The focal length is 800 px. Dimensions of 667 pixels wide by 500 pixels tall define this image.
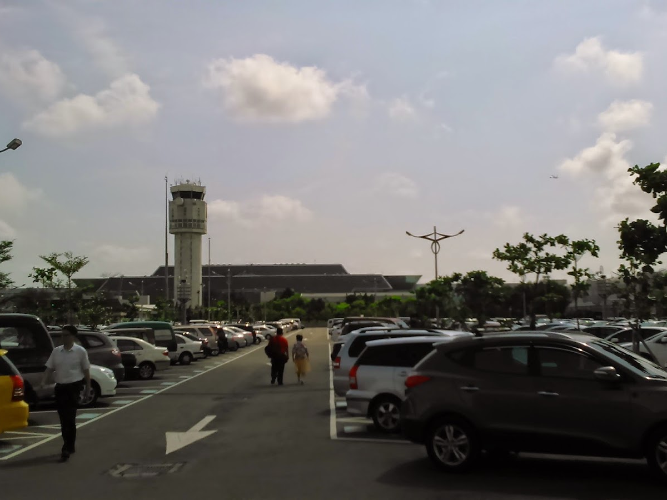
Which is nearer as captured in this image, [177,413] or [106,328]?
[177,413]

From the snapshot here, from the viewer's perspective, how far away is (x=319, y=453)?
1143 cm

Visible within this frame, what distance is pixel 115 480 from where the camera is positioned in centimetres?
969

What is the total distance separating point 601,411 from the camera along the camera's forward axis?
8.89 meters

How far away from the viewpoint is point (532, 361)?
9.51 m

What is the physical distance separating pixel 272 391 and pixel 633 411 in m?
14.8

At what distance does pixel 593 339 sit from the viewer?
9879mm

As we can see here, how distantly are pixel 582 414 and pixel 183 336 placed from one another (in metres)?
30.7

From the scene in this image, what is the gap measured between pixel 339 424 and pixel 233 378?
13.4 m

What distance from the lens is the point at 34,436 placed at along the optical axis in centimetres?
1403

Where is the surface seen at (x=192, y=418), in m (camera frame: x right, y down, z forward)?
(-2.83, 3.38, 16.19)

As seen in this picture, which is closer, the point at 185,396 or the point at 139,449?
the point at 139,449

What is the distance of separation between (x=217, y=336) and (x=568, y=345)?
36.8m

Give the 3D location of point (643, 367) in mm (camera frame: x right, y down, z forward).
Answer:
(3678, 1396, 9359)

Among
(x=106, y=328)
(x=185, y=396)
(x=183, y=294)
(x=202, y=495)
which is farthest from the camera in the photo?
(x=183, y=294)

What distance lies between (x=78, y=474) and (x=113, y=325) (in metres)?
24.8

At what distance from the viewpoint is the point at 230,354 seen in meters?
47.4

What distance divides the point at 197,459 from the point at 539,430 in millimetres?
4717

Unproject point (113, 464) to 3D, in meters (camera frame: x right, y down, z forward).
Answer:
(-2.95, 2.88, 10.92)

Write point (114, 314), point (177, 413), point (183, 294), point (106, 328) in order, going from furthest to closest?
point (183, 294) → point (114, 314) → point (106, 328) → point (177, 413)

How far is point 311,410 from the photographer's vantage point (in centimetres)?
1740

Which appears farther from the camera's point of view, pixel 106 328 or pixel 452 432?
pixel 106 328

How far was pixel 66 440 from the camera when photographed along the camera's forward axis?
11439mm
